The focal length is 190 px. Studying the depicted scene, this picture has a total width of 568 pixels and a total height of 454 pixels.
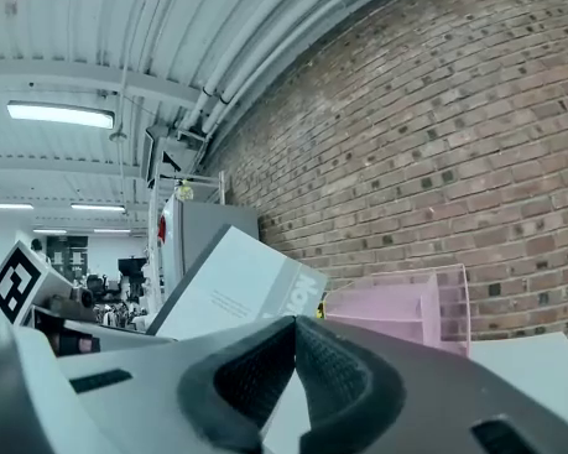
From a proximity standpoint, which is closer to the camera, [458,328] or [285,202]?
[458,328]

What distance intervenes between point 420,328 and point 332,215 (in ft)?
2.15

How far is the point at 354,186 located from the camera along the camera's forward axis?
31.02 inches

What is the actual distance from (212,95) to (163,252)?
1289 mm

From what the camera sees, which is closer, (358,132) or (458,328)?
(458,328)

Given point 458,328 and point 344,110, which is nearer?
point 458,328

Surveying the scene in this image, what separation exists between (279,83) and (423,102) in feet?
3.58

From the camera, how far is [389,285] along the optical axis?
626mm

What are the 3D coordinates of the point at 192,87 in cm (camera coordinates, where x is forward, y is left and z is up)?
(155.0, 95.0, 141.1)

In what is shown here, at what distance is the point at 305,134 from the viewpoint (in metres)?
1.02

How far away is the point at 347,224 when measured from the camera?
814 mm

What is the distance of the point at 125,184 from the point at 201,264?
4.23 meters

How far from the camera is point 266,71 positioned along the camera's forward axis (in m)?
1.25

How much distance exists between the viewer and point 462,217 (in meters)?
0.47

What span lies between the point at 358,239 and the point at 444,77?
77.2cm

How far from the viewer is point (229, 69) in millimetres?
1246

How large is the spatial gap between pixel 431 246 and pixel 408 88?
65.1 centimetres

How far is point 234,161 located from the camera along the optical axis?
1.69 metres

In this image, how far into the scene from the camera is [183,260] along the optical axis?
88.4 cm

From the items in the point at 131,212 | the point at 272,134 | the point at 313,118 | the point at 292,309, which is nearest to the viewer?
the point at 292,309

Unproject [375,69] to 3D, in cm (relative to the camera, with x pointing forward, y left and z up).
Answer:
(67.2, -42.4, 75.5)

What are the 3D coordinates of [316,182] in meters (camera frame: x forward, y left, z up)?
(0.954, -0.167, 0.234)

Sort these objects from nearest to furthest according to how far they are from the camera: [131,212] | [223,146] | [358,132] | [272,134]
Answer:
[358,132] → [272,134] → [223,146] → [131,212]
